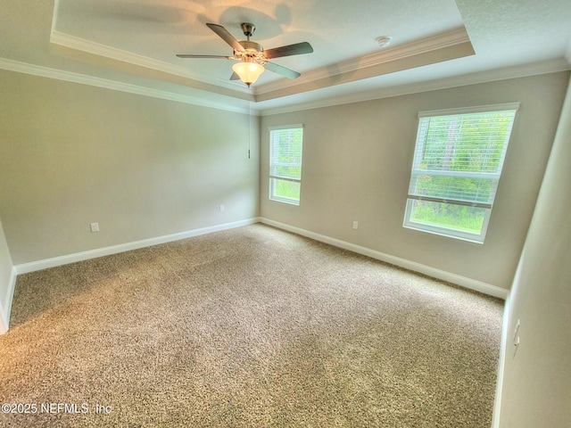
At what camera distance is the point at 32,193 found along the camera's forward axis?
2.69 metres

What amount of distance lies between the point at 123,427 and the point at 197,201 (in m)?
3.30

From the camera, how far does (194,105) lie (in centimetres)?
379

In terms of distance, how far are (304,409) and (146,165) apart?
359 cm

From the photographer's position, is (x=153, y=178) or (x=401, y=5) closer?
(x=401, y=5)

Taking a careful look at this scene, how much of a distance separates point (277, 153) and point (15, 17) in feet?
11.4

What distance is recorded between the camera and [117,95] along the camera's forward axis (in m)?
3.06

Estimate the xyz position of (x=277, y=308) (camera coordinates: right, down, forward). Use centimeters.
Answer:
(-7, 92, 226)

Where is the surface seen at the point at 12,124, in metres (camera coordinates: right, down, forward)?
(-2.93, -0.96, 2.48)

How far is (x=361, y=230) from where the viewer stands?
3551mm

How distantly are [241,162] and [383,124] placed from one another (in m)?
2.68

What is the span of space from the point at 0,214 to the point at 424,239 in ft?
16.2

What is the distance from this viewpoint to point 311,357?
1.71 meters

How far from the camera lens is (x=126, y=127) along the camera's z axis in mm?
3211

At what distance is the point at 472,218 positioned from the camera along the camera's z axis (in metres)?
2.60

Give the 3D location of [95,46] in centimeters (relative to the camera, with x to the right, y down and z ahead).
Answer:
(-192, -170, 235)

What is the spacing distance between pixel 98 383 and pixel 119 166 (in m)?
2.75

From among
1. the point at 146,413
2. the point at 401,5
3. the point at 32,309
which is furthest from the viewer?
the point at 32,309

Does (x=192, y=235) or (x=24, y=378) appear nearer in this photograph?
(x=24, y=378)

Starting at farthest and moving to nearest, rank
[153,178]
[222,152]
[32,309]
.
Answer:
[222,152]
[153,178]
[32,309]

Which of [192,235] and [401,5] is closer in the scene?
[401,5]

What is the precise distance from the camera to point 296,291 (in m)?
2.56

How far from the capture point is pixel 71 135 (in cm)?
283
